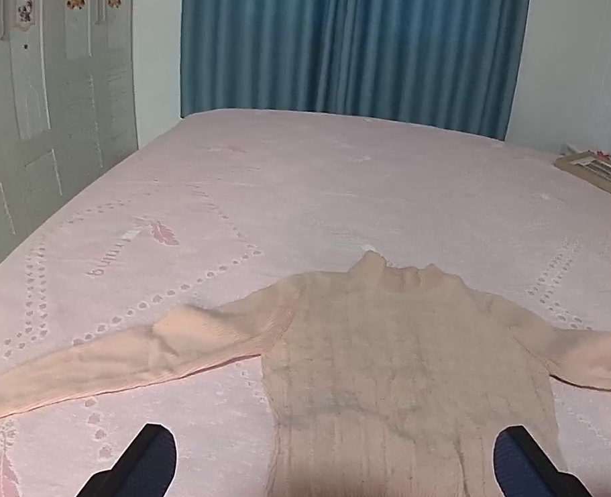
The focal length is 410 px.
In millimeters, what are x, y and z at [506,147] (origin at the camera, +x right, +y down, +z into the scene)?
(840, -460, 1578)

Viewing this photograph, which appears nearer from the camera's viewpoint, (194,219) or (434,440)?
(434,440)

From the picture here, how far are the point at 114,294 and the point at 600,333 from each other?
74.9 centimetres

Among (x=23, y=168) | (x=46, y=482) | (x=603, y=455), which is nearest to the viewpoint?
(x=46, y=482)

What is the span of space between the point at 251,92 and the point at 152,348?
207.4cm

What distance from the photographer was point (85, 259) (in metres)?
0.675

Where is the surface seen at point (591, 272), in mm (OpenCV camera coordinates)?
(611, 29, 731)

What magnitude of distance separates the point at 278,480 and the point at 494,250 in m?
0.635

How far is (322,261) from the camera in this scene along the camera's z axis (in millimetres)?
692

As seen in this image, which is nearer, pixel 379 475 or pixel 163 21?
pixel 379 475

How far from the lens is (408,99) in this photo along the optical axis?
218.2 cm

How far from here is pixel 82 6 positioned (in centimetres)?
161.7

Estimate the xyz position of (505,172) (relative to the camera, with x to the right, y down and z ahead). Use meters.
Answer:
(0.657, -0.275, 1.251)

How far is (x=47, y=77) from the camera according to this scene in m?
1.526

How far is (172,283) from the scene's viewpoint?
0.618 meters

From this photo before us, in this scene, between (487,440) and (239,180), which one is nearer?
(487,440)

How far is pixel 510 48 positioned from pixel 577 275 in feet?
5.853

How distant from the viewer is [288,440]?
358 mm

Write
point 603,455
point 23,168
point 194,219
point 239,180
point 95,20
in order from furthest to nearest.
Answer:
point 95,20 > point 23,168 > point 239,180 > point 194,219 > point 603,455

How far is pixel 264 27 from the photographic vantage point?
2.072m

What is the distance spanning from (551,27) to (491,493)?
2490 mm

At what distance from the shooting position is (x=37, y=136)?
155.0 centimetres

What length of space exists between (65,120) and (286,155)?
4.414ft
